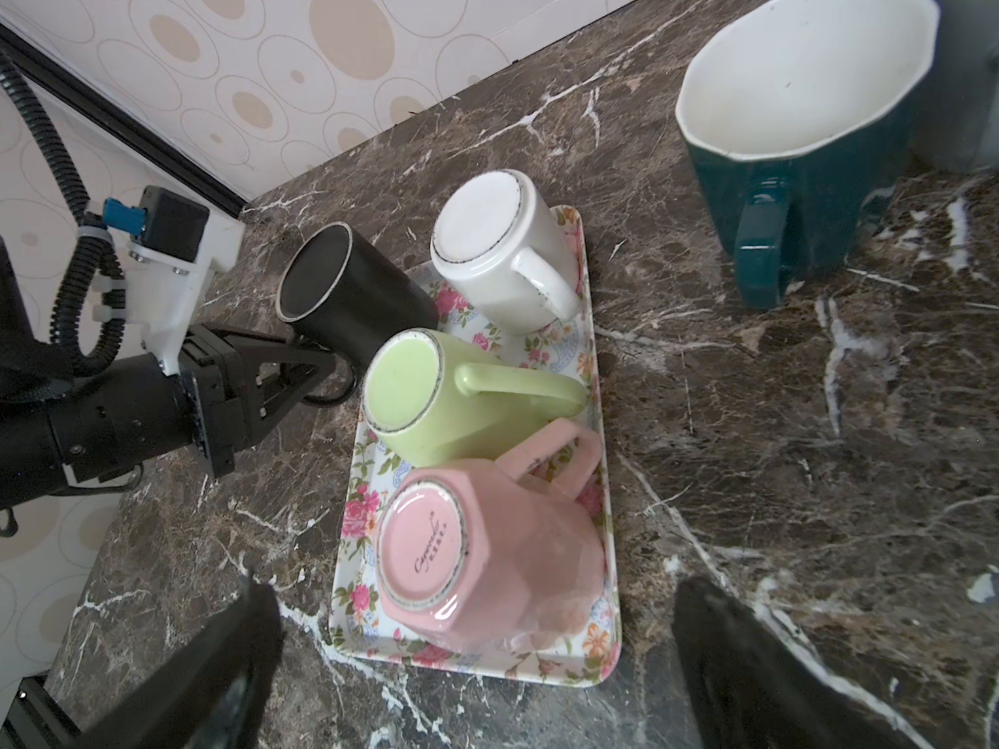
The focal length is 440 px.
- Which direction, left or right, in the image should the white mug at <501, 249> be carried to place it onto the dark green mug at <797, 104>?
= right
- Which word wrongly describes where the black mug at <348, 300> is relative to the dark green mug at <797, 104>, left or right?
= right
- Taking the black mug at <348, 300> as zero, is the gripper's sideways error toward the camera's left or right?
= right
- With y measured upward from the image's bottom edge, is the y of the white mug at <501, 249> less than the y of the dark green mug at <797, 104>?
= yes
